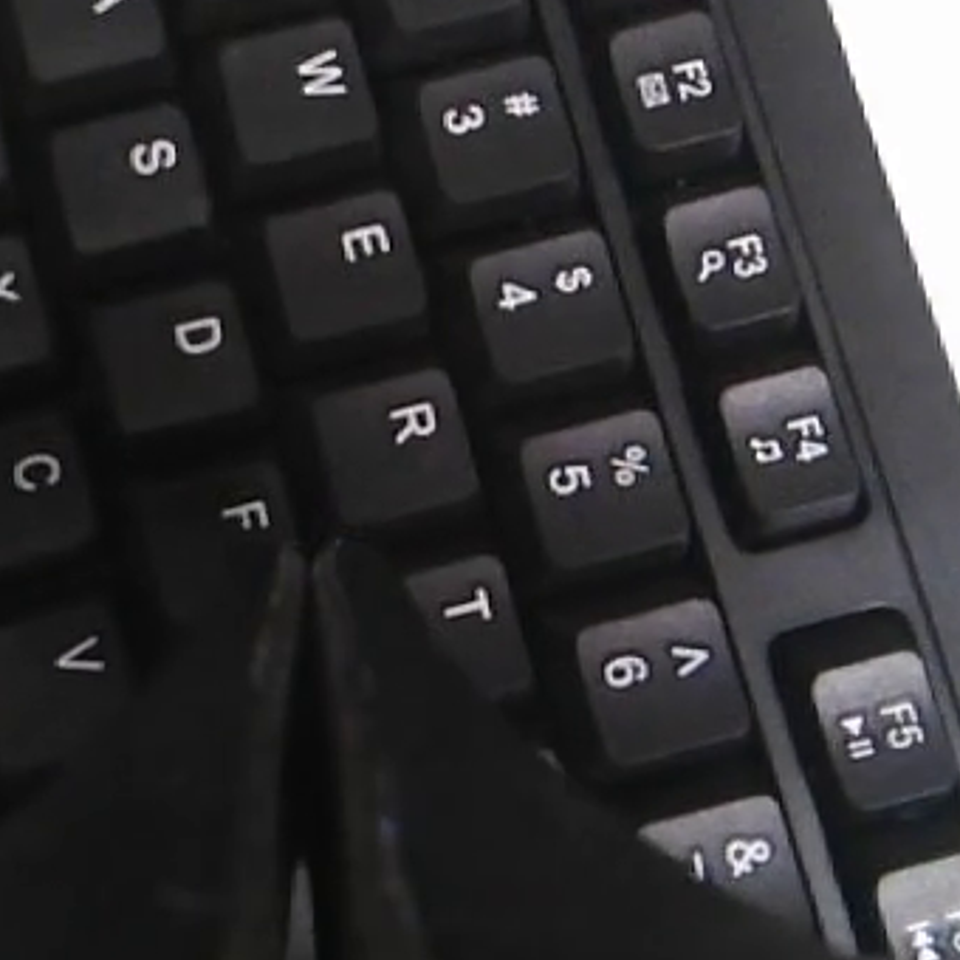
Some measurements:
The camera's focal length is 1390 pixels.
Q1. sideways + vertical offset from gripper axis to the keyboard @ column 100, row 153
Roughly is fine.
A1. 0.02 metres to the left and 0.04 metres up

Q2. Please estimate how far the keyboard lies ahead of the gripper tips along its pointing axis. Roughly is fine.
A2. about 0.04 metres

